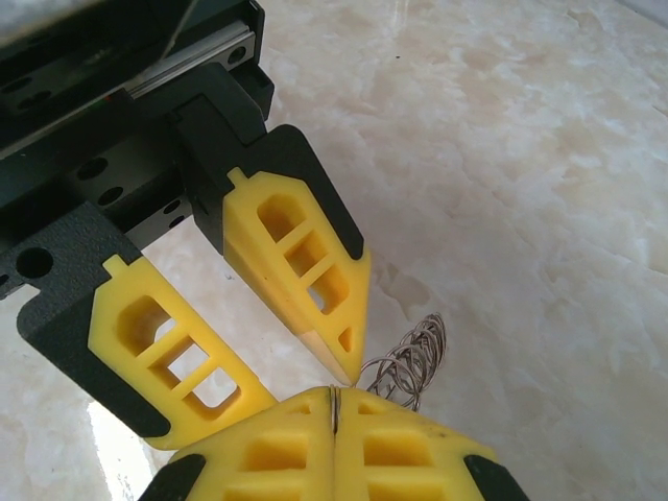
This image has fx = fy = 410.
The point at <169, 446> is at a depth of 9.0cm.
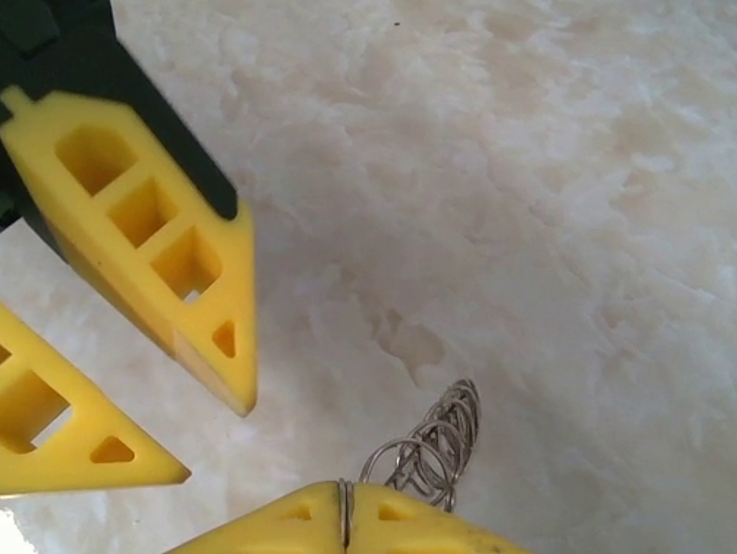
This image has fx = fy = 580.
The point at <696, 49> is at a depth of 43.5cm.
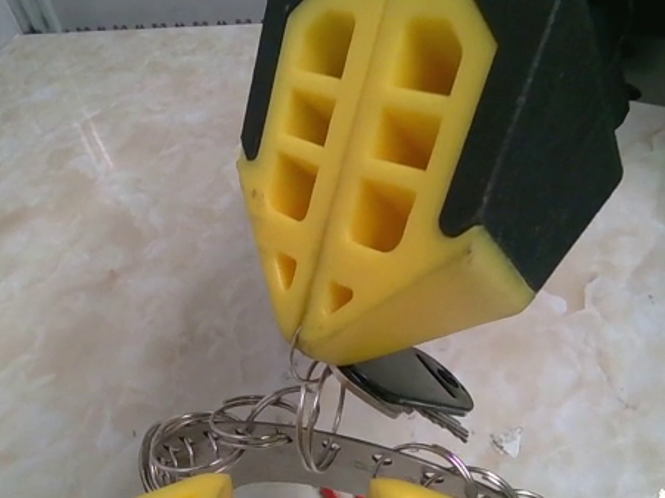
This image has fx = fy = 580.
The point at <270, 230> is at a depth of 10.5cm.
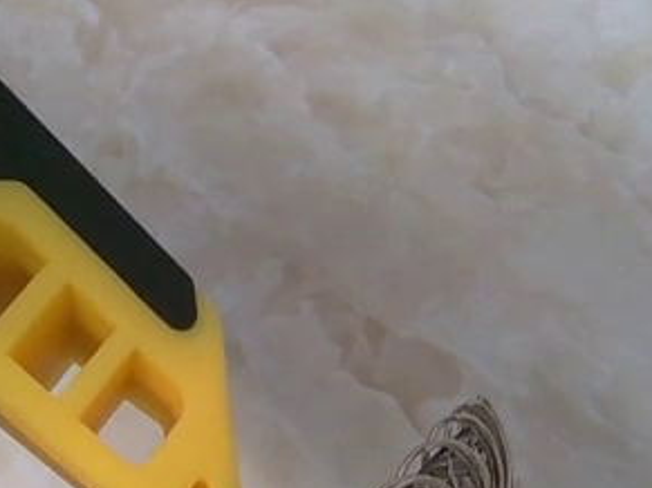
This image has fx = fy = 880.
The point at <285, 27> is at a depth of 38.1cm.
